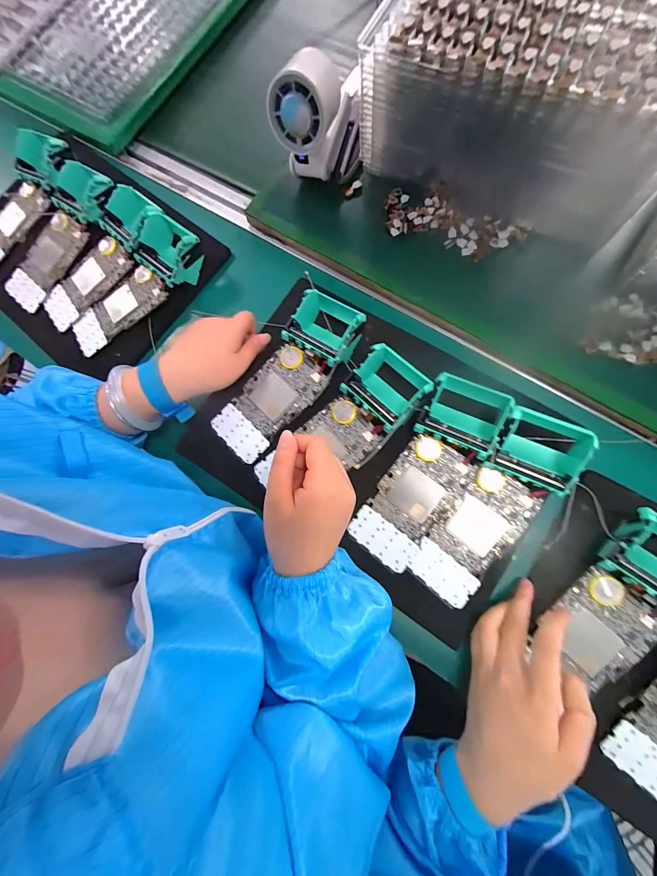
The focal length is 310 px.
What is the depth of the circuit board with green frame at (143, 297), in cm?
38.5
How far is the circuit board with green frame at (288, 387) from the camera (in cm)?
33.9
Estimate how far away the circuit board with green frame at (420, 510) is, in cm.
30.3
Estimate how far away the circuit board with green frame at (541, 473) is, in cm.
29.1
